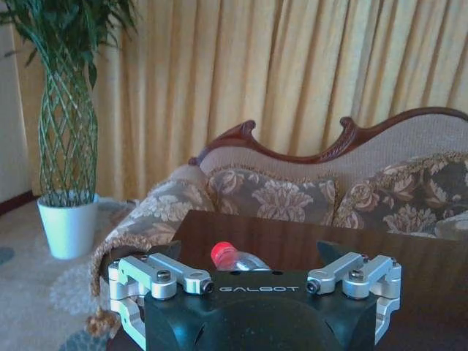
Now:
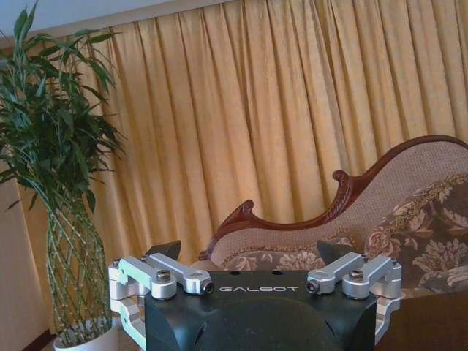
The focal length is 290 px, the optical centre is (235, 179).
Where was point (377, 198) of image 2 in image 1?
[374, 154]
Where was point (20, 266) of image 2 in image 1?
[9, 123]
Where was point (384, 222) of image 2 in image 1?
[372, 177]
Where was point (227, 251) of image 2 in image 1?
[217, 162]
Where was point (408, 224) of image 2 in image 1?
[393, 184]
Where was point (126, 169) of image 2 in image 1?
[134, 54]
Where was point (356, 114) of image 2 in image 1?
[385, 65]
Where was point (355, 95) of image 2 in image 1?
[392, 44]
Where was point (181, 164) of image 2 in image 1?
[192, 65]
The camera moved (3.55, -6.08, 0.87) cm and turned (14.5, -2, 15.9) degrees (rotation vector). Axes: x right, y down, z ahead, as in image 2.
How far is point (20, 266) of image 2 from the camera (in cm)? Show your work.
In image 1: (9, 123)
Lens distortion: small
Without the rotation = (9, 123) rotated by (-14.5, 2, -15.9) degrees = (26, 258)
Disparity in y = 258 - 266 = -8 px, too small to triangulate
Depth by eye ≈ 218.9 cm
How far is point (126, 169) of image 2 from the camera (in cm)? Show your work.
In image 1: (134, 54)
Lens distortion: small
Without the rotation = (134, 54) rotated by (-14.5, 2, -15.9) degrees = (132, 162)
Disparity in y = 162 - 169 = -7 px, too small to triangulate
Depth by eye ≈ 225.8 cm
